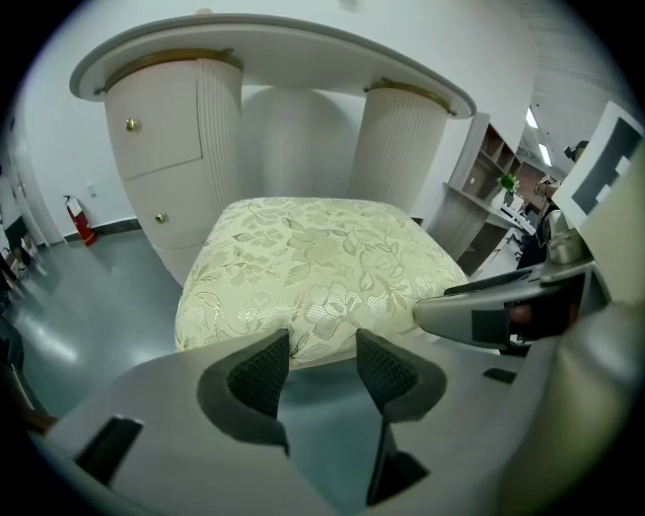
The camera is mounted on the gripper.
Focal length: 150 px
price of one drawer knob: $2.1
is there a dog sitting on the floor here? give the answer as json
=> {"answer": "no"}
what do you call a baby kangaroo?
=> a joey
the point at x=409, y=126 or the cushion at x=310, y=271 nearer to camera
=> the cushion at x=310, y=271
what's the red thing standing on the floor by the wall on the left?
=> a fire extinguisher
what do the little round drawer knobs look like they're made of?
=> shiny brass-coloured metal
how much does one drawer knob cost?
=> one drawer knob costs $2.1.
